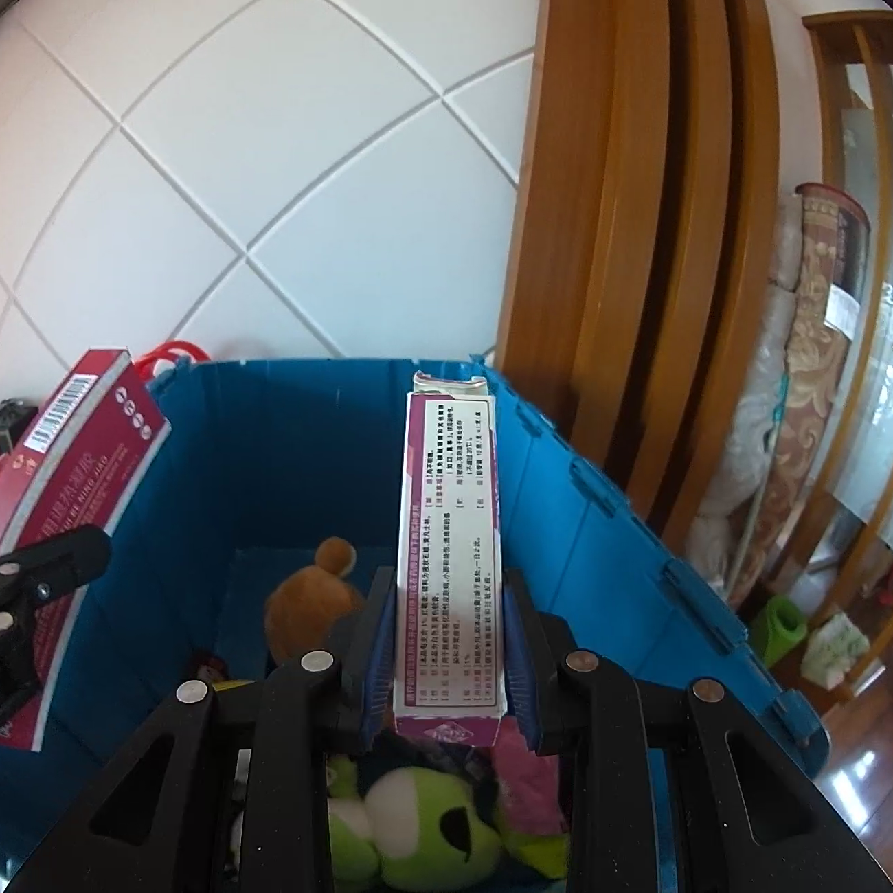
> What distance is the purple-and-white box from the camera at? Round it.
5in.
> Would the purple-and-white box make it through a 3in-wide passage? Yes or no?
Yes.
